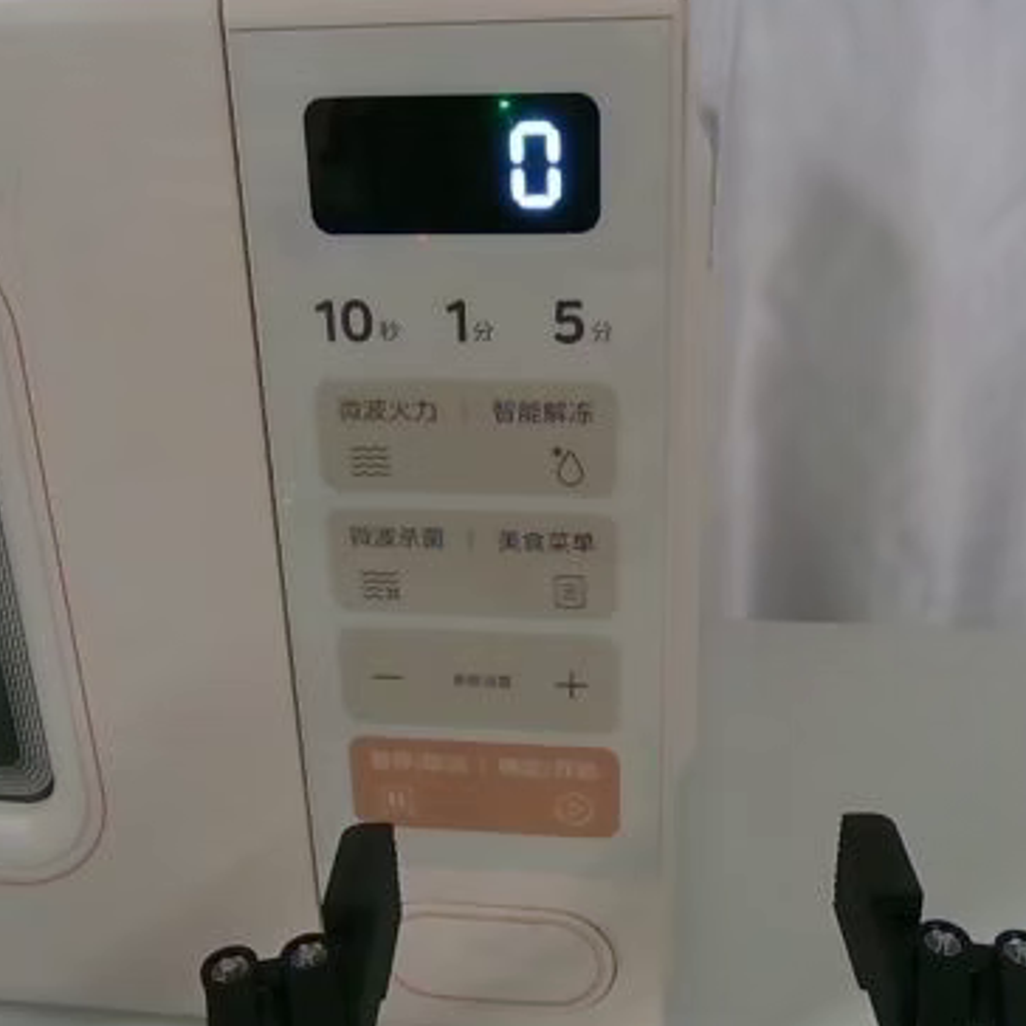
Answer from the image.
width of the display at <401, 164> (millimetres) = 23
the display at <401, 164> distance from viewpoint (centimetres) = 20
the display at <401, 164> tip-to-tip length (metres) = 0.05
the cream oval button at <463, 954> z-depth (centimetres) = 26
